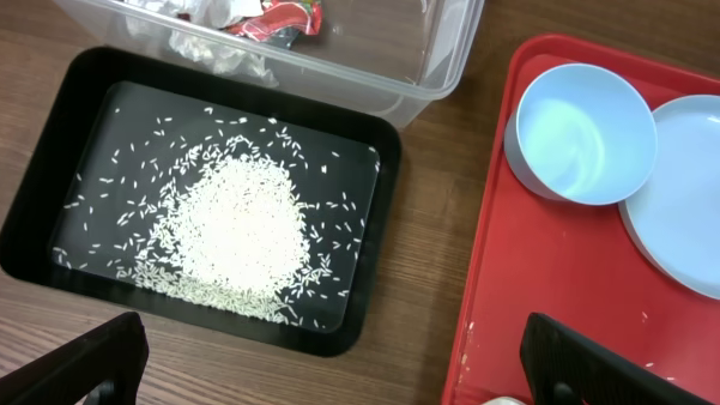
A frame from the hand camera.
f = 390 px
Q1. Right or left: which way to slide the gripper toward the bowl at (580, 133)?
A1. Right

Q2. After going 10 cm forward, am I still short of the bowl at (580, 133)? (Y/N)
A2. Y

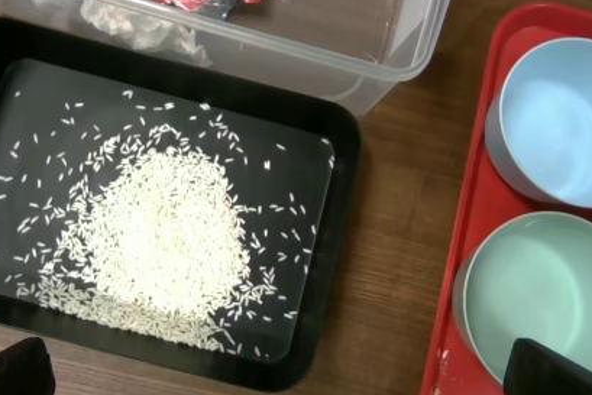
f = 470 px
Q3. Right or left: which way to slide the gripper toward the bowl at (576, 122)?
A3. Right

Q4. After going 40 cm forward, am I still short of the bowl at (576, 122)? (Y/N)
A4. N

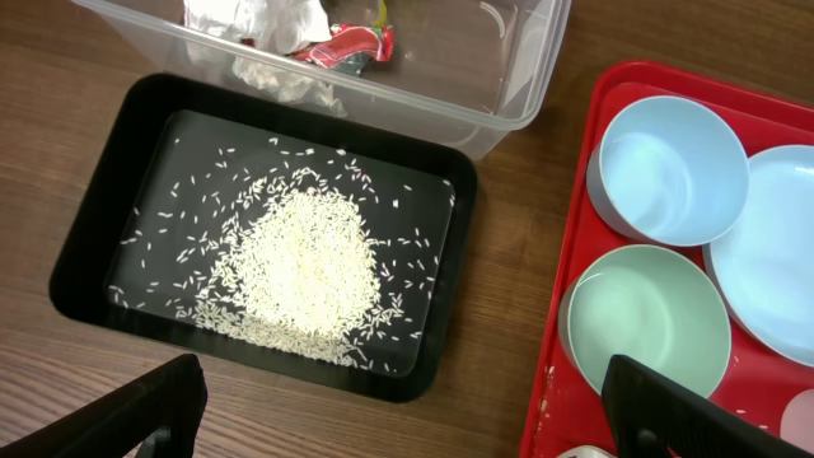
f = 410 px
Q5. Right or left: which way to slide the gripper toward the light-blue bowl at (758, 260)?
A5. Right

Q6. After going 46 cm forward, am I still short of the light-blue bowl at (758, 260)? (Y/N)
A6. N

